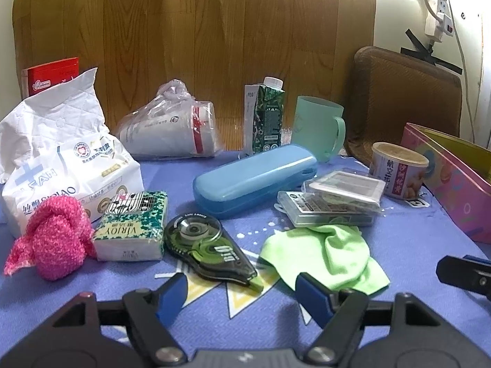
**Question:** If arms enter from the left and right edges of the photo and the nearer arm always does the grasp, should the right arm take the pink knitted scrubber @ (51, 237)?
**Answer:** no

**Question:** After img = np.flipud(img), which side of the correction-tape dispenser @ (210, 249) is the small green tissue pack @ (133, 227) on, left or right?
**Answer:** left

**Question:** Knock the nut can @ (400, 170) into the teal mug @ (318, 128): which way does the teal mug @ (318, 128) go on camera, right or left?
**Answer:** left

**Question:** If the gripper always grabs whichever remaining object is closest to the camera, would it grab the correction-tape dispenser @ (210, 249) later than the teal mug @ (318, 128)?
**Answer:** no

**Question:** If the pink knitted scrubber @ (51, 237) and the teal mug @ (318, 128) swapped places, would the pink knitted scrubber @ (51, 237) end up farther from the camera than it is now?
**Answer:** yes

